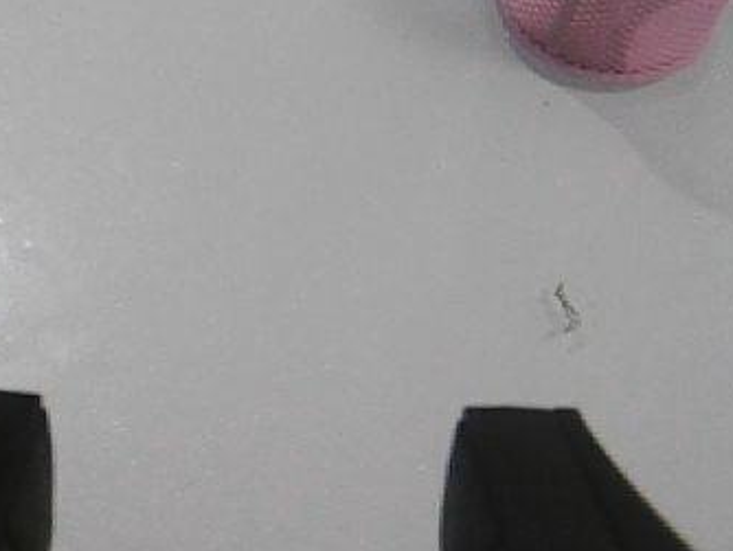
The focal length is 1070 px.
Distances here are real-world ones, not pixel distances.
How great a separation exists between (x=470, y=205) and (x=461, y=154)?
2.1 cm

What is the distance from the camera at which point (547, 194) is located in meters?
0.373

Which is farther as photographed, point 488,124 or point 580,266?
point 488,124

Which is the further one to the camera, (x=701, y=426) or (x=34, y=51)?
(x=34, y=51)

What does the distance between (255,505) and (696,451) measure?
132mm

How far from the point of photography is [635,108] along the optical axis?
0.394 meters

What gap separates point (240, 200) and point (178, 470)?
0.095 m

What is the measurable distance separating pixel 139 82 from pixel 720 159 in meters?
0.205

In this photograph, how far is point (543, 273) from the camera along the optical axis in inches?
14.08

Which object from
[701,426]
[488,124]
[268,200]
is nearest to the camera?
[701,426]

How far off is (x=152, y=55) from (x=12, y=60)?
0.051 metres

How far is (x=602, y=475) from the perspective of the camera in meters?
0.104

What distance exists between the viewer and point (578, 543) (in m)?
0.094

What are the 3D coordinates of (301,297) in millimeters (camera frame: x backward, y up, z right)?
(-344, -7, -21)

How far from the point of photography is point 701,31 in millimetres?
388

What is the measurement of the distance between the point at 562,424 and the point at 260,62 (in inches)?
11.68

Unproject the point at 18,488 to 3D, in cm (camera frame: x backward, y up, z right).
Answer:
(-9.8, -2.0, -3.2)

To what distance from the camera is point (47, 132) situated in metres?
0.363

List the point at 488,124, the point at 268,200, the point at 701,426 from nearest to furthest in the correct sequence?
the point at 701,426
the point at 268,200
the point at 488,124

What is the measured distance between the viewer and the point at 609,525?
0.096m

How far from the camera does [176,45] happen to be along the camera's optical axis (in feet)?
1.272

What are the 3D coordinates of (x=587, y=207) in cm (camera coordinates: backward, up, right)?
(-37.2, 2.3, 7.4)

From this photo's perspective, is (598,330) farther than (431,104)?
No
